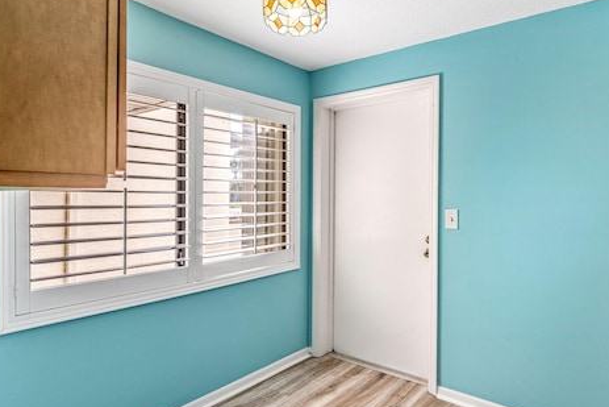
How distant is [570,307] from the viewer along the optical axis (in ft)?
6.66

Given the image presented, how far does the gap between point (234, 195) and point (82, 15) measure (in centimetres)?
181

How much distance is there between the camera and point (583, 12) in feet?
6.49

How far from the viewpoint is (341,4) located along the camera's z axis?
206cm

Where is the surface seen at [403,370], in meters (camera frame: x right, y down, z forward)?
(0.73, 1.22, 2.85)

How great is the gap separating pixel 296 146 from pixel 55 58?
2282 millimetres

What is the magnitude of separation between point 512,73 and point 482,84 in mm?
174

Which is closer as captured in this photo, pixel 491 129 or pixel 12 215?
pixel 12 215

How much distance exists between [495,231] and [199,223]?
177 cm

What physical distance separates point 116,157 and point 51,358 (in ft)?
4.72

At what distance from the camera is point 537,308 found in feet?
7.00

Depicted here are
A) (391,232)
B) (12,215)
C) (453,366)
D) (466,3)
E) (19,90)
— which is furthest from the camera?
(391,232)

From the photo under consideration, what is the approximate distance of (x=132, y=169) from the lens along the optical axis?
2.05 metres

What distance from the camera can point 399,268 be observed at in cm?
286

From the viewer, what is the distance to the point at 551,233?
208 centimetres

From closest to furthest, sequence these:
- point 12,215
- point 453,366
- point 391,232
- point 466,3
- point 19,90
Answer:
point 19,90 → point 12,215 → point 466,3 → point 453,366 → point 391,232

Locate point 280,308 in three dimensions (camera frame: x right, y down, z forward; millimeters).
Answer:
(-171, 787, 2961)

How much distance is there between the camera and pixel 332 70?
306 cm

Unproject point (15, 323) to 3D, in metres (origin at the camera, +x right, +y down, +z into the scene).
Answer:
(-1.21, 0.50, 1.72)

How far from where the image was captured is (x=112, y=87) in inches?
34.1

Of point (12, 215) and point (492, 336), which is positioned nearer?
point (12, 215)

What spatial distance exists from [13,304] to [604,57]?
9.85 ft

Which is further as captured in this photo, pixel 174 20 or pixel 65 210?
pixel 174 20
